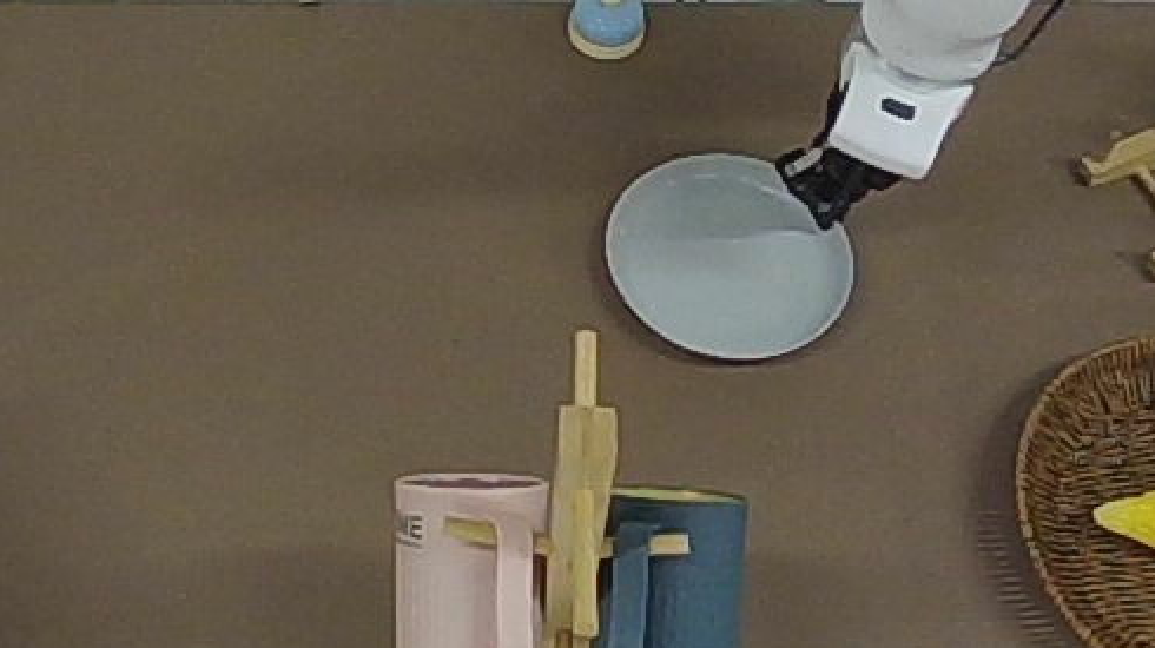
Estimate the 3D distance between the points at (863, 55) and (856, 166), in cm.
12.0
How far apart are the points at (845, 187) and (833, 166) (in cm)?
3.3
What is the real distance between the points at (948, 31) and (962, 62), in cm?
3.7
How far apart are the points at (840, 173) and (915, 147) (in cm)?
13.2
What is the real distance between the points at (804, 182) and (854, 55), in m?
0.124
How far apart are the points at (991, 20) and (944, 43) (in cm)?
3.2
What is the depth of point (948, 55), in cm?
87.9
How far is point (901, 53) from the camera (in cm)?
89.0
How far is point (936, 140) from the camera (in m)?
0.899
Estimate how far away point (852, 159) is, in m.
1.014
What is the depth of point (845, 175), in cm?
102.7
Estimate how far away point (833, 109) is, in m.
0.986
